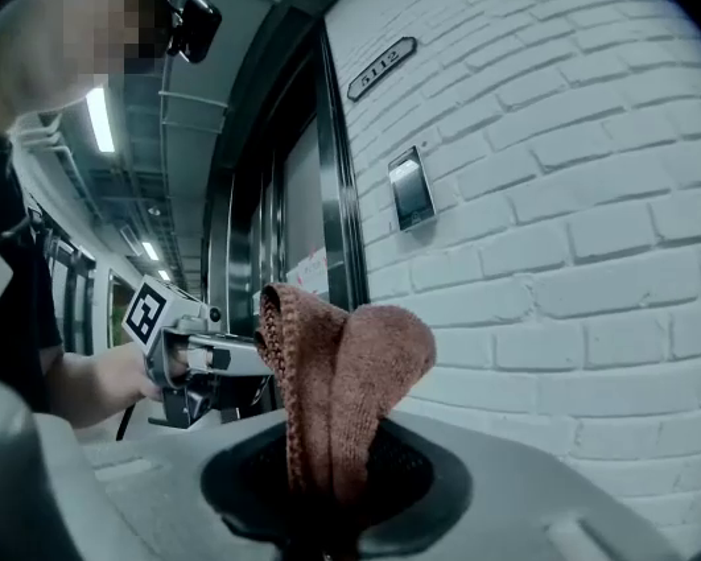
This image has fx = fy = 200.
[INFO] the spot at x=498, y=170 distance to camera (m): 0.253
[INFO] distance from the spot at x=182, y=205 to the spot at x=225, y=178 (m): 0.946
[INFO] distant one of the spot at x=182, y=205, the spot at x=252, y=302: spot at x=182, y=205
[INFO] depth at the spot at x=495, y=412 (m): 0.221
